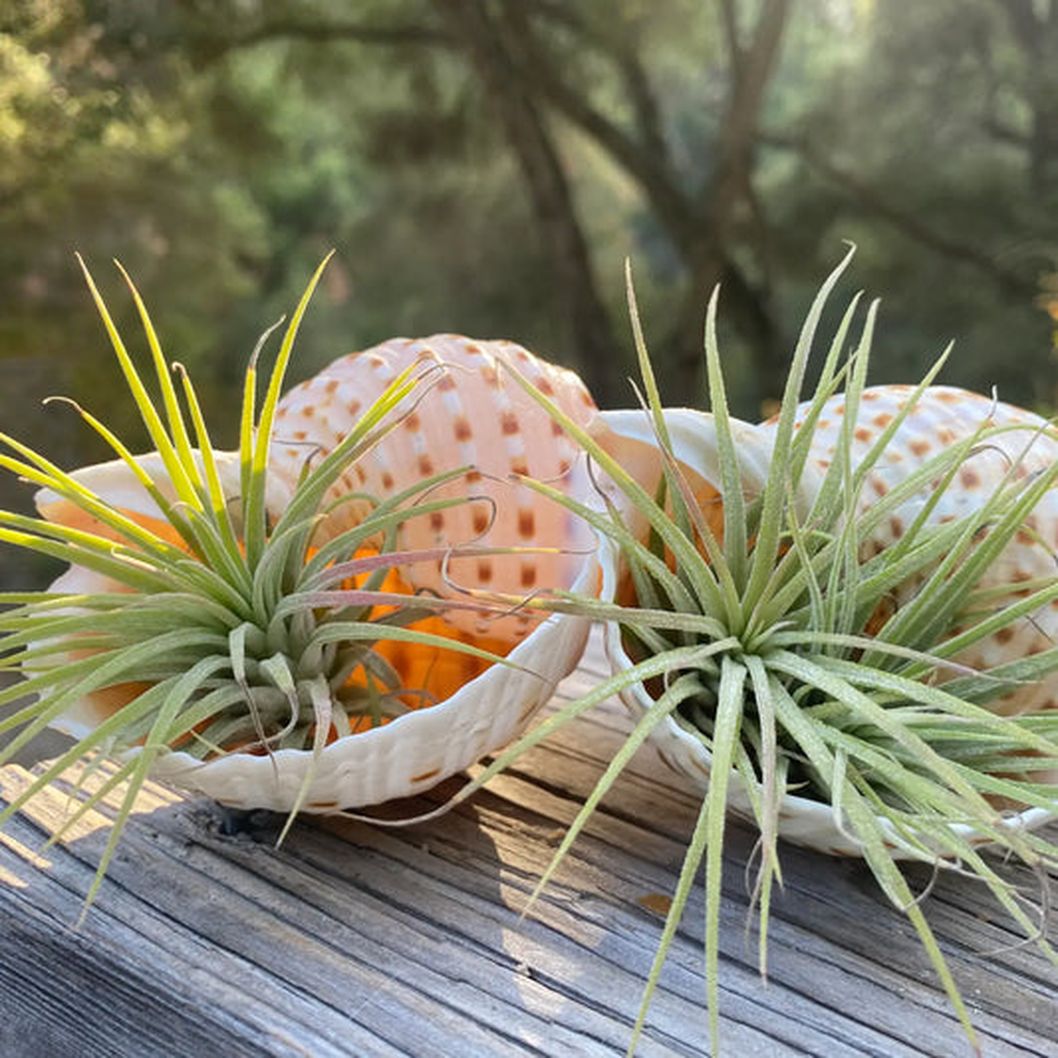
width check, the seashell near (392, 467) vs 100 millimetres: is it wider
Nope.
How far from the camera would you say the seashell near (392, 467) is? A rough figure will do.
288 millimetres.
